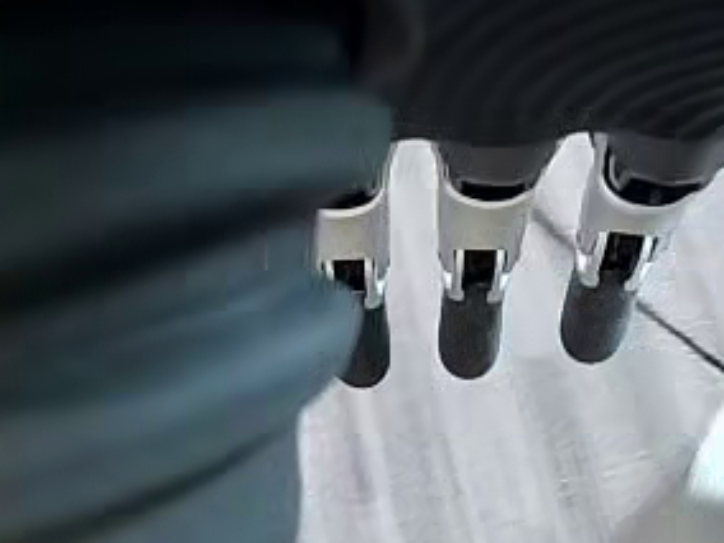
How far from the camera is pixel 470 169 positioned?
0.471 ft

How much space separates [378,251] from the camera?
155 millimetres

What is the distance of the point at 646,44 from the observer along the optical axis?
0.271 ft

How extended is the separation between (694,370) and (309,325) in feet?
1.766

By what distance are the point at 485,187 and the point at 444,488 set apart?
1.531ft

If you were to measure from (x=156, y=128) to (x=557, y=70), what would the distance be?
5.1cm

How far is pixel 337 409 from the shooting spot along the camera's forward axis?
63.6 centimetres

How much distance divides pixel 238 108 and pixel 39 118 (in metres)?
0.012

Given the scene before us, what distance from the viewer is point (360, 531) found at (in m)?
0.590

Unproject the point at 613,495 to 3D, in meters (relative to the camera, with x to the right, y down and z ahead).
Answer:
(0.181, 0.159, 0.526)

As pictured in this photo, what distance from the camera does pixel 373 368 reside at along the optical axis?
0.175 meters

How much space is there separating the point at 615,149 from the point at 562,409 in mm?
468

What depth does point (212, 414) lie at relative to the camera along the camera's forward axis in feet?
0.173

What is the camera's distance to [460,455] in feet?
1.908

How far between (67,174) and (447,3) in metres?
0.040

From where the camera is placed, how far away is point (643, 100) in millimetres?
94

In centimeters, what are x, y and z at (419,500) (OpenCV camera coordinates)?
(4.5, 17.8, 58.0)

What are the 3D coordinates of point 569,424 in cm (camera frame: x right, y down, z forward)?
(15.5, 11.3, 55.7)
